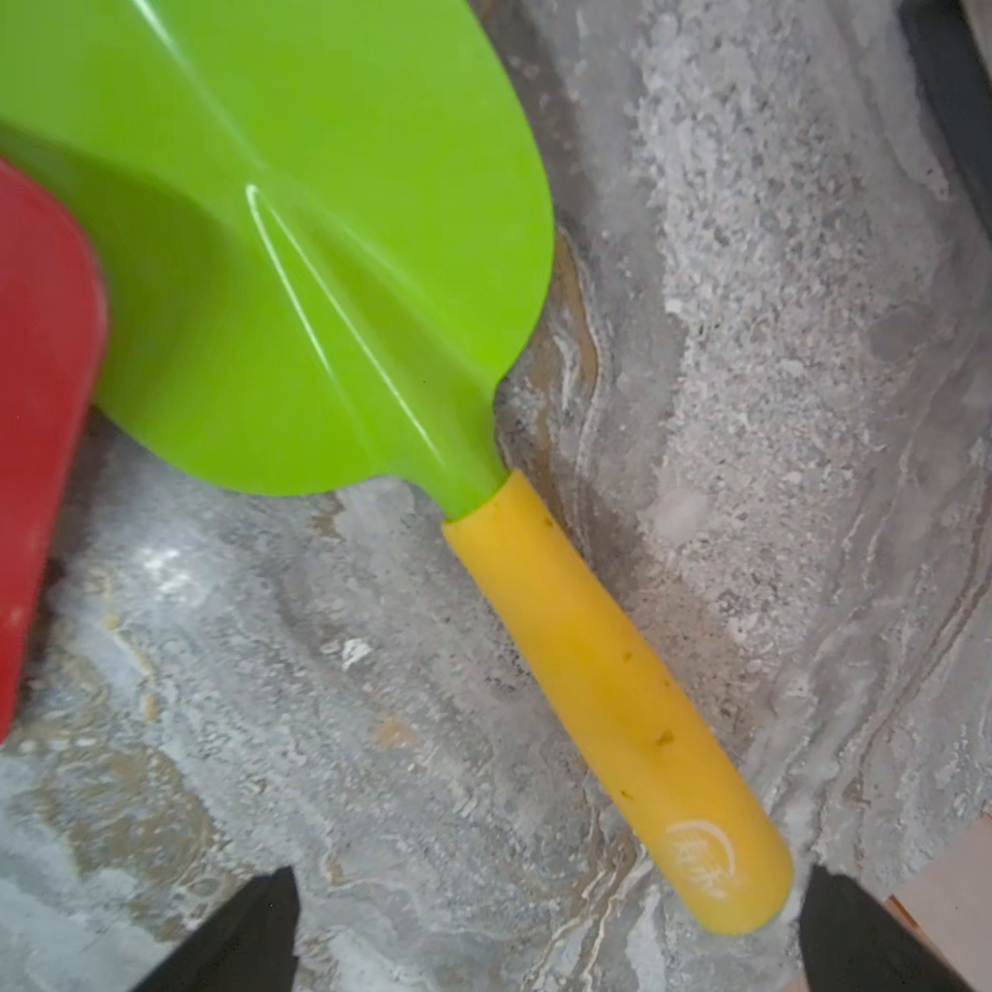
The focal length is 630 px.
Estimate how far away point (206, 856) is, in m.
0.134
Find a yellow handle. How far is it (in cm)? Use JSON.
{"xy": [616, 699], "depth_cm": 11.4}
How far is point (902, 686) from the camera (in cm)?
17.1
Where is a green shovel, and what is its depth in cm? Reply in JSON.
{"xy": [277, 241], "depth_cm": 9.2}
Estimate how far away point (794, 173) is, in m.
0.110
